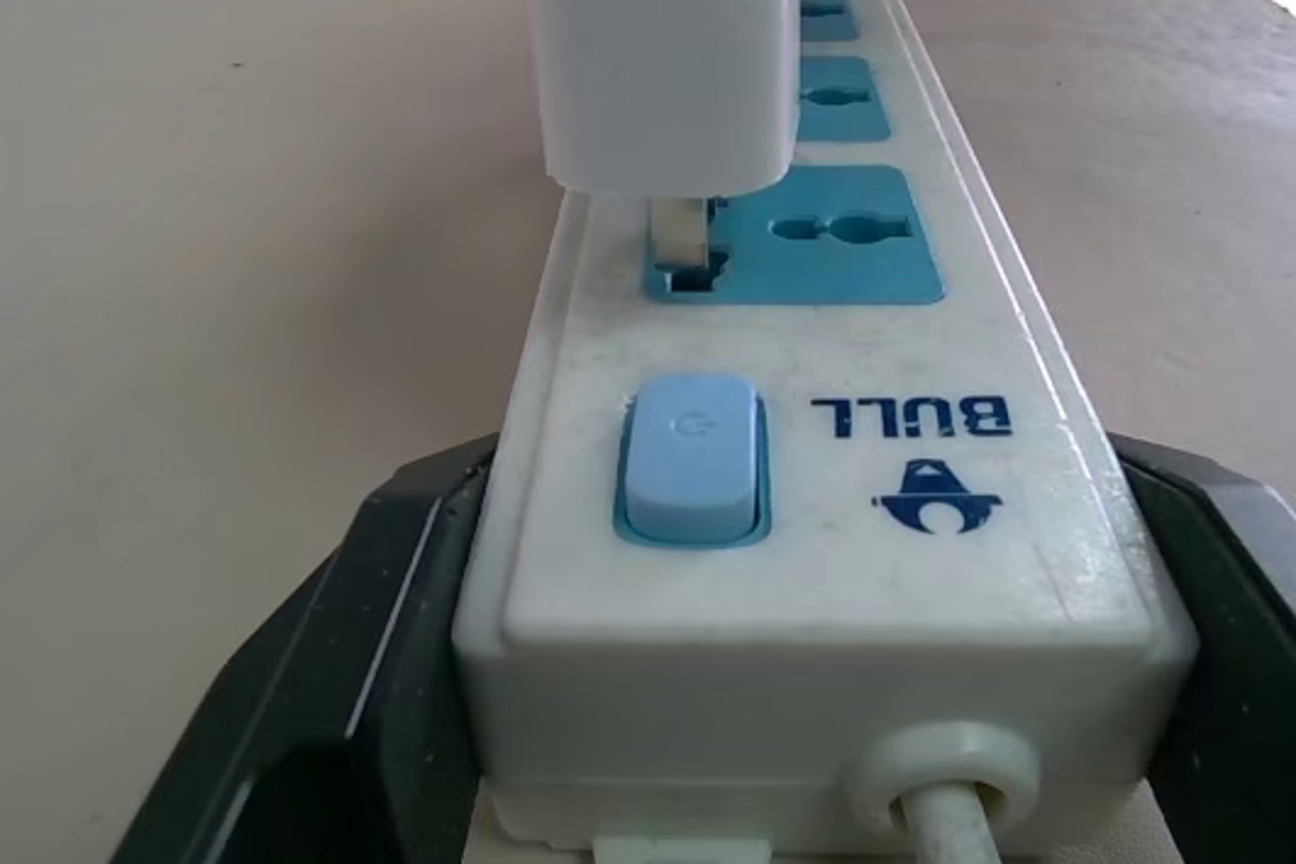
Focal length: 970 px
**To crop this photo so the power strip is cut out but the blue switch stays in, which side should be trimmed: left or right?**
right

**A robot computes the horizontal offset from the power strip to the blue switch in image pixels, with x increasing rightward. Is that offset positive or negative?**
negative

